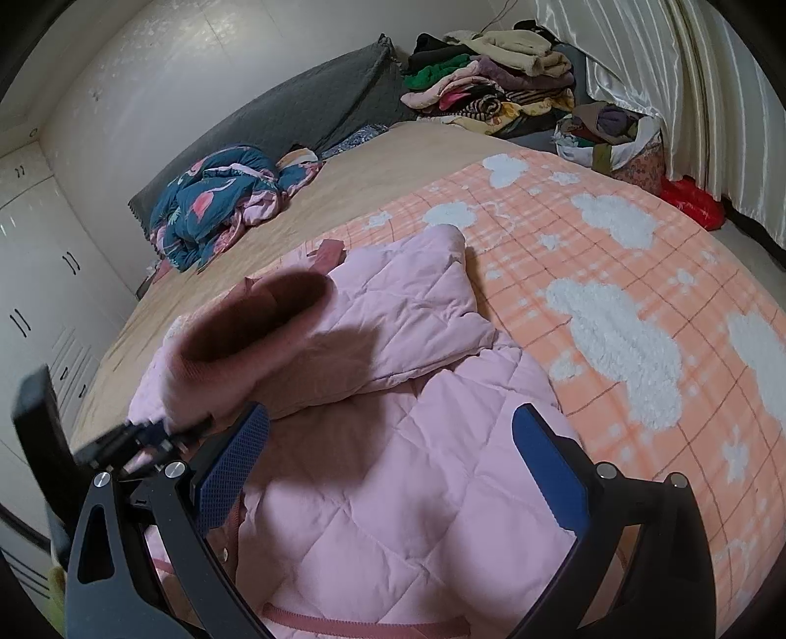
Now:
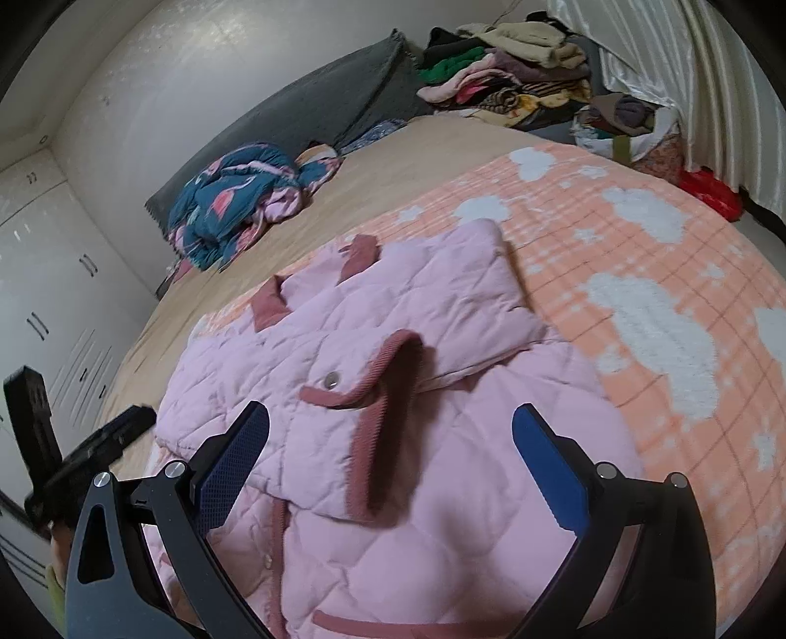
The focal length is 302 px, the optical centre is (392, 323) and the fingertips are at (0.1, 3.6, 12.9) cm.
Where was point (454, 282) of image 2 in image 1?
[407, 287]
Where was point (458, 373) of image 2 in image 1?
[402, 375]
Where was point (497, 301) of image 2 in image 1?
[449, 306]
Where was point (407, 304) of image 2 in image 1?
[360, 306]
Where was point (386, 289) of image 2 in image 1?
[342, 292]
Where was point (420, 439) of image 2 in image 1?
[364, 440]
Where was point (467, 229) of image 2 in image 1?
[427, 235]
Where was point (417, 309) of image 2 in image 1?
[370, 312]
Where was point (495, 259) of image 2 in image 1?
[450, 264]
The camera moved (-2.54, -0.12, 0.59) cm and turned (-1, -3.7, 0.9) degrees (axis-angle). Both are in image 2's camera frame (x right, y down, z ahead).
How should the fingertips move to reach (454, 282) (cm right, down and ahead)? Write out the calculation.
Same point in image 1: (407, 287)
Lens distortion: small
With the camera's turn undone = (407, 287) rotated by (1, 3.7, -0.9) degrees = (426, 281)
Shift in x = 426 - 454 = -28 px
Pixels from centre = 426 - 392 = 34 px
Depth = (focal length * move right - pixels from centre * move ahead) / shift = (302 * (-2.54) - 34 * 0.59) / (-28) = (-767.08 - 20.06) / (-28) = -787.14 / (-28) = 28.1 cm
Right of the camera ≈ 5.9 cm
Down from the camera ≈ -3.9 cm
Offset = (right, down, depth) - fingertips = (5.9, -3.9, 28.1) - (0.1, 3.6, 12.9) = (5.8, -7.5, 15.2) cm
Would the fingertips close on that exact spot? no
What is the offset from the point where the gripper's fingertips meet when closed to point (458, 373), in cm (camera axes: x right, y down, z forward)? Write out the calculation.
Same point in image 1: (402, 375)
Lens distortion: small
With the camera's turn undone = (402, 375) rotated by (1, 3.7, -0.9) degrees = (422, 369)
Shift in x = 422 - 458 = -36 px
Pixels from centre = 422 - 392 = 30 px
Depth = (focal length * move right - pixels from centre * move ahead) / shift = (302 * (-2.54) - 30 * 0.59) / (-36) = (-767.08 - 17.7) / (-36) = -784.78 / (-36) = 21.8 cm
Right of the camera ≈ 4.9 cm
Down from the camera ≈ 3.7 cm
Offset = (right, down, depth) - fingertips = (4.9, 3.7, 21.8) - (0.1, 3.6, 12.9) = (4.8, 0.1, 8.9) cm
Would the fingertips close on that exact spot? no
